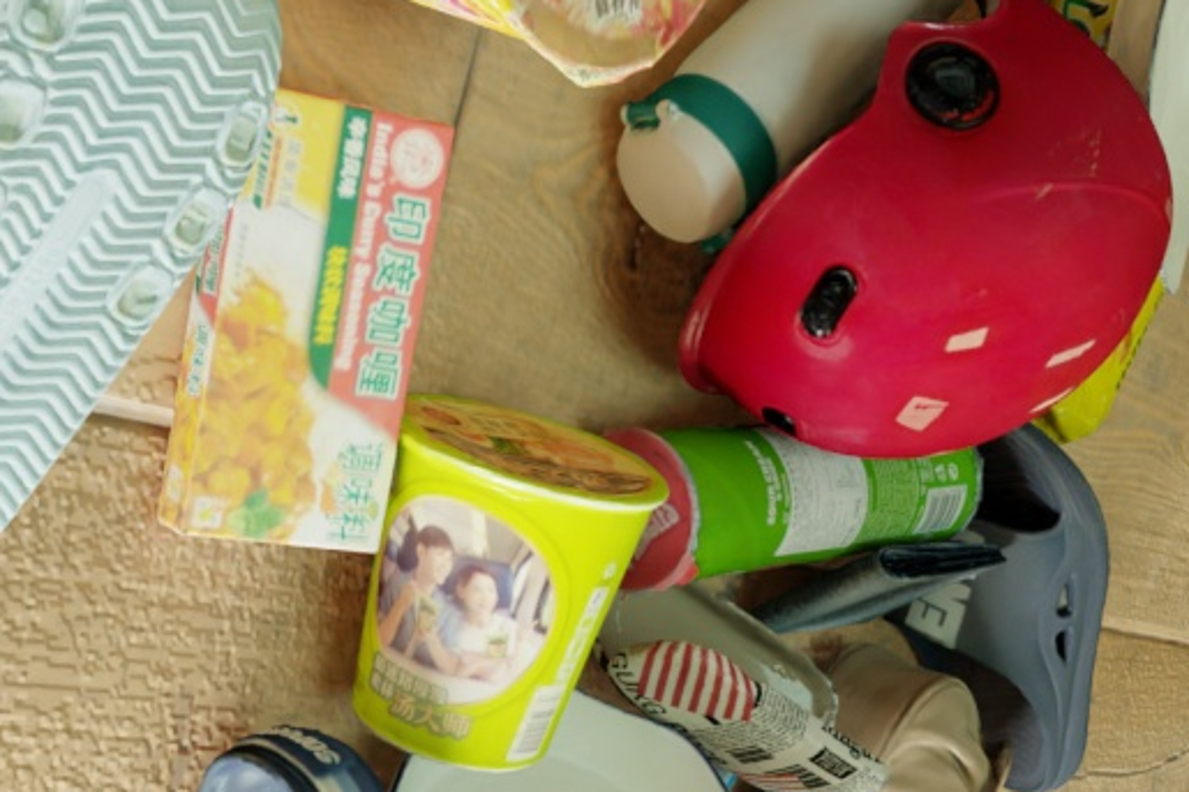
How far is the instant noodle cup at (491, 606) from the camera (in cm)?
82.3
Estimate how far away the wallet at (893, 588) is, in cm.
105.8
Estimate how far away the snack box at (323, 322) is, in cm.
74.4
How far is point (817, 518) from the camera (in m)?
0.951
